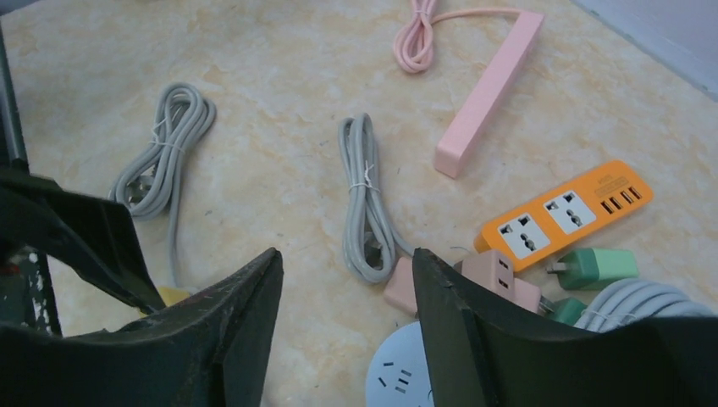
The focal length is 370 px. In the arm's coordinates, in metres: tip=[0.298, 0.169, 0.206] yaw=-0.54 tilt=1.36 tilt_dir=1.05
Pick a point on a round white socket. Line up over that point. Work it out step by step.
Round white socket: at (397, 375)
Where the gripper would land: (364, 335)
Gap right in the picture ≈ 0.025 m
Gap up in the picture ≈ -0.034 m
Picture right, in the arm's axes = (cos(yaw), sin(yaw)) = (cos(-0.54), sin(-0.54)) = (0.858, -0.514)
Picture up, in the arm's axes = (-sin(yaw), cos(yaw)) = (0.514, 0.858)
Move = gap right × picture right + gap up × picture up = 0.025 × (0.858, -0.514) + (-0.034) × (0.514, 0.858) = (0.004, -0.042) m
Goal = tip + move = (0.298, 0.169) + (0.004, -0.042) = (0.302, 0.127) m
Distance to move = √(0.004² + (-0.042)²) = 0.042 m
Already lined up (within 0.02 m)? 0.042 ≥ 0.02, so no
